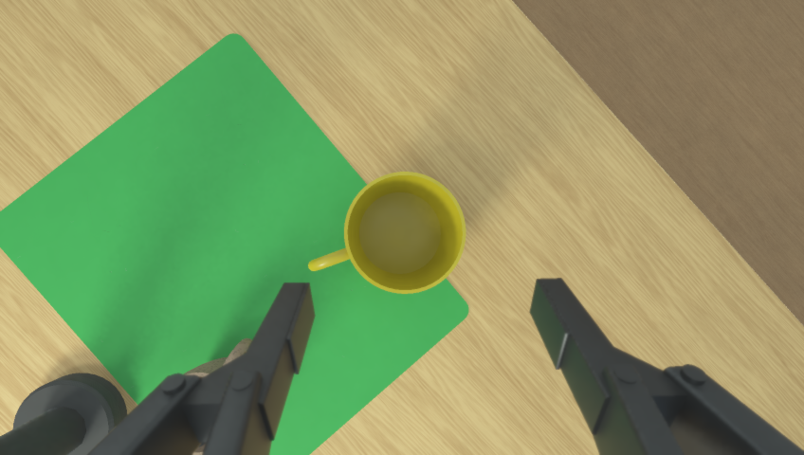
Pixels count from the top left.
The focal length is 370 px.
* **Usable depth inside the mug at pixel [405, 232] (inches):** 3
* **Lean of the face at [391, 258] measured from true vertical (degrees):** 90
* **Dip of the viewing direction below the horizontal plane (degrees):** 87
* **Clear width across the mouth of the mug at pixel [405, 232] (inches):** 4
